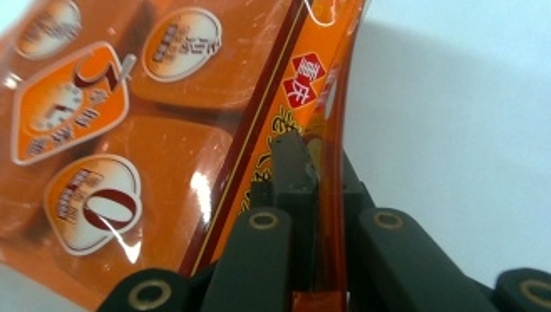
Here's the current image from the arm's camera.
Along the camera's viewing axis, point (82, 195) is 14.2cm out.
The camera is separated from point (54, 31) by 16.6cm.
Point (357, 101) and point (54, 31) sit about 14.4cm from each other.
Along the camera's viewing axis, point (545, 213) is 13.1cm out.
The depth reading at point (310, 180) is 8.6cm.
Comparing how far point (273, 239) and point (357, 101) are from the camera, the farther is point (357, 101).
